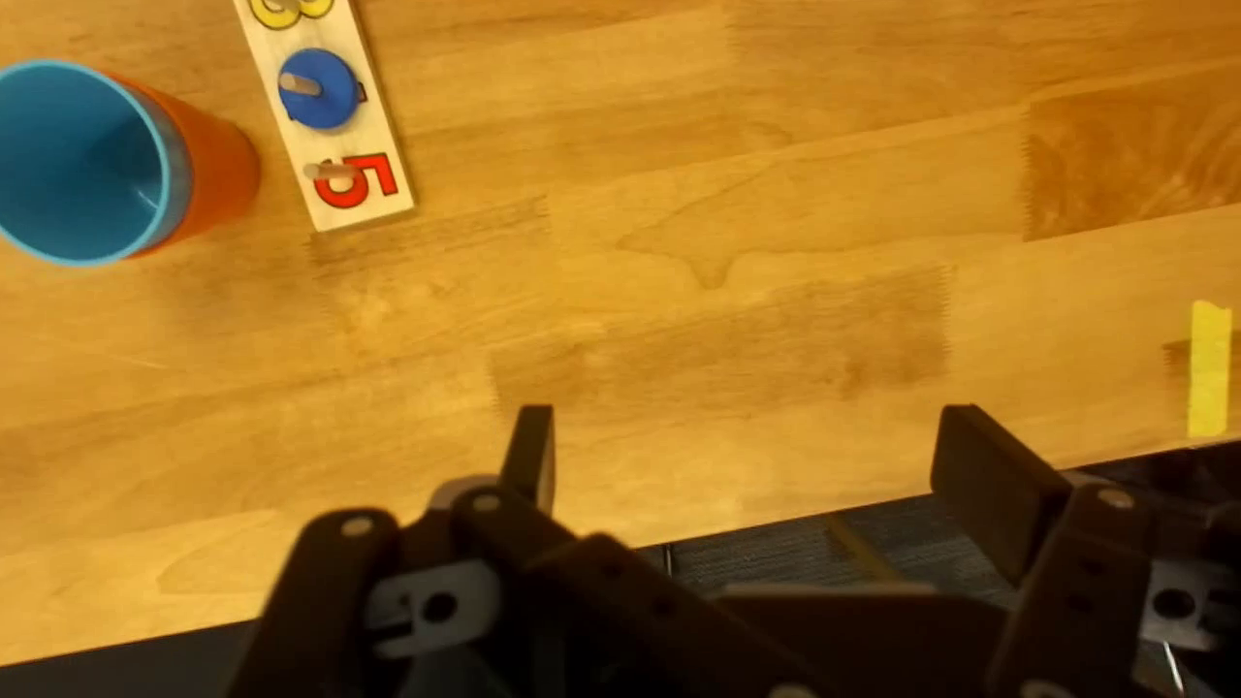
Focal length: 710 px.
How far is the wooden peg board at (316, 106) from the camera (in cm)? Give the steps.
Real size ≈ 5.6 cm
Opposite edges: (276, 121), (378, 86)
Apparent size = √((378 − 276)² + (121 − 86)²) = 108 px
Distance from the camera = focal length × real size / apparent size = 710 × 5.6 / 108 = 36.8 cm
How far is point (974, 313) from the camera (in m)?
0.42
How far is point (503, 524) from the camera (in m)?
0.11
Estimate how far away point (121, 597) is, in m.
0.43
